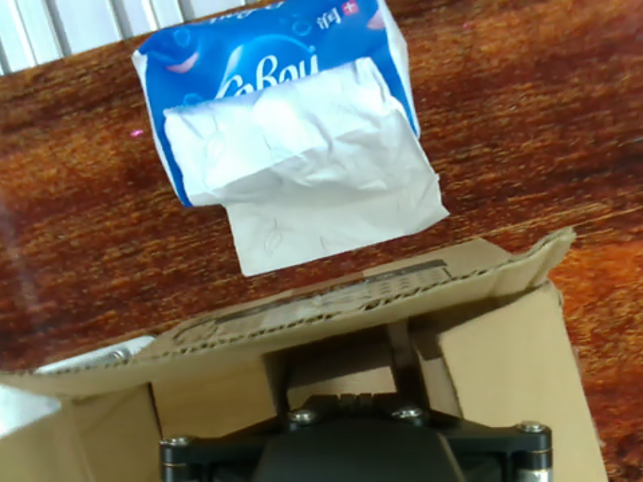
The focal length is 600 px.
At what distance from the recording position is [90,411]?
27.5 cm

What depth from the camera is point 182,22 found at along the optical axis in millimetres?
387

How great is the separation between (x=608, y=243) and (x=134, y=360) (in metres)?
0.306

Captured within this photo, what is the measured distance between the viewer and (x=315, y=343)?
393mm

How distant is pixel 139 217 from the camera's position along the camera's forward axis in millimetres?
398

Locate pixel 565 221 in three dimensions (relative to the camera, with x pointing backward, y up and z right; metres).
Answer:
(-0.381, 0.013, 0.157)

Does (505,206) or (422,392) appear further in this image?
(505,206)

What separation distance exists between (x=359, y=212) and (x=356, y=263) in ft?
0.109

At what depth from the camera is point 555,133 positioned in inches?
14.82

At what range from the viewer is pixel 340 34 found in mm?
330

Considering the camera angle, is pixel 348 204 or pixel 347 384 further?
pixel 348 204

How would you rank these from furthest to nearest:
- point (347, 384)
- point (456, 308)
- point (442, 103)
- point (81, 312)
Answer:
1. point (81, 312)
2. point (442, 103)
3. point (347, 384)
4. point (456, 308)

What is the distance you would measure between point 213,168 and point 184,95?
43mm

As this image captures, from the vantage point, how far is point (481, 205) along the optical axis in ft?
1.257

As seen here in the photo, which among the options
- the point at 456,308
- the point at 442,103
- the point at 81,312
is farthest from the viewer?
the point at 81,312

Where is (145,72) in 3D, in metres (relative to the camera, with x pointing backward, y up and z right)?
(-0.350, 0.094, -0.098)

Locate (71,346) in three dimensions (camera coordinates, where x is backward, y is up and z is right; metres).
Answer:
(-0.407, -0.069, -0.162)

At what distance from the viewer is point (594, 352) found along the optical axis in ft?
1.269

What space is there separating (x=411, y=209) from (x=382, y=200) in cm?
1.9

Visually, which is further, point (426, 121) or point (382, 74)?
point (426, 121)

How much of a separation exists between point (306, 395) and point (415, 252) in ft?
0.385

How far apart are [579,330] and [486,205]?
102mm

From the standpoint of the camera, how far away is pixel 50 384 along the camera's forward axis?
0.219 metres
